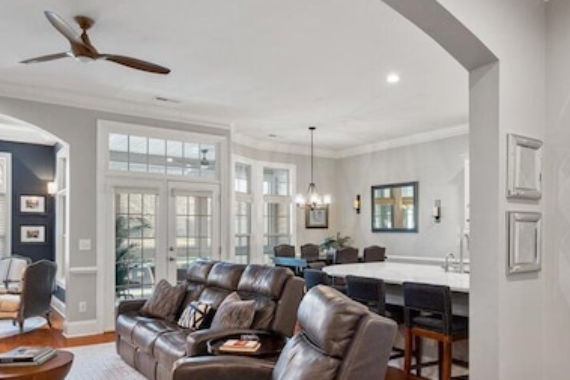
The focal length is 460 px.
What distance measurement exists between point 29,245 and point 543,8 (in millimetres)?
8331

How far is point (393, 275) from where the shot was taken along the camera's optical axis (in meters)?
4.29

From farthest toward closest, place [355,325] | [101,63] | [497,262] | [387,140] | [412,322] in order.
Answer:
1. [387,140]
2. [101,63]
3. [412,322]
4. [497,262]
5. [355,325]

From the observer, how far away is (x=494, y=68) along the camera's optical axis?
292 centimetres

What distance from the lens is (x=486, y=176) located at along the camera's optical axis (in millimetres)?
2889

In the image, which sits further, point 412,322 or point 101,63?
point 101,63

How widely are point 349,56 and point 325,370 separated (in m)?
3.46

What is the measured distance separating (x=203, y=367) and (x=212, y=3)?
2653mm

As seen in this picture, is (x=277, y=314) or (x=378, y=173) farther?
(x=378, y=173)

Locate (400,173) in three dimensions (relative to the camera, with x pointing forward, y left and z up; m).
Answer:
(8.51, -2.18, 0.29)

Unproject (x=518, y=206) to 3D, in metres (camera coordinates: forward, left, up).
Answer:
(2.89, -1.52, -0.11)

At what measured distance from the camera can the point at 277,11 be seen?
376 cm

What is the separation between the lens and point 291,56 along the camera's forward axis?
15.6 ft

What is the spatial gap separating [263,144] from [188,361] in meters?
6.74

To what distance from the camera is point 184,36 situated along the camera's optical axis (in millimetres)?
4335

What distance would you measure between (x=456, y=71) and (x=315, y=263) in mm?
3873

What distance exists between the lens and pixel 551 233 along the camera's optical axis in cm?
302

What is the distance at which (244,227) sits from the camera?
346 inches

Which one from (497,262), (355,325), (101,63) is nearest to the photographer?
(355,325)

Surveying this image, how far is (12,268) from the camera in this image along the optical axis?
24.7 feet

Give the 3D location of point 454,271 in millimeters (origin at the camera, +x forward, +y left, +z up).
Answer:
(4889, -1879, -898)

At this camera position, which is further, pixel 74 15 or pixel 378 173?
pixel 378 173

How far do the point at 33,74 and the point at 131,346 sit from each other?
3241 millimetres
